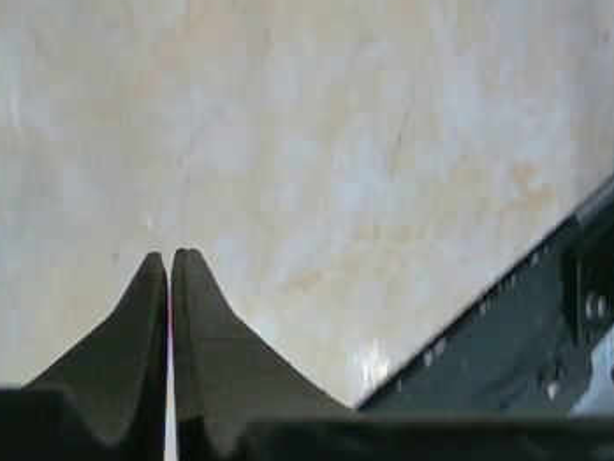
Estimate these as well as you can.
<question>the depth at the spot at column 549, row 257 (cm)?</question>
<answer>Roughly 41.9 centimeters from the viewpoint.</answer>
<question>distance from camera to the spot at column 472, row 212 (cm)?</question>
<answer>Around 35.0 centimeters.</answer>
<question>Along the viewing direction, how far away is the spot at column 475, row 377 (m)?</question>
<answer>It's about 0.377 meters away.</answer>
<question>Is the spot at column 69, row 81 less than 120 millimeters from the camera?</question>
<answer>No</answer>
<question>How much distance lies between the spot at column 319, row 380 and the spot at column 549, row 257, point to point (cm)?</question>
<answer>Estimated: 18.6 centimeters.</answer>
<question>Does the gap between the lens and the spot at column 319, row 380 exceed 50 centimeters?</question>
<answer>No</answer>
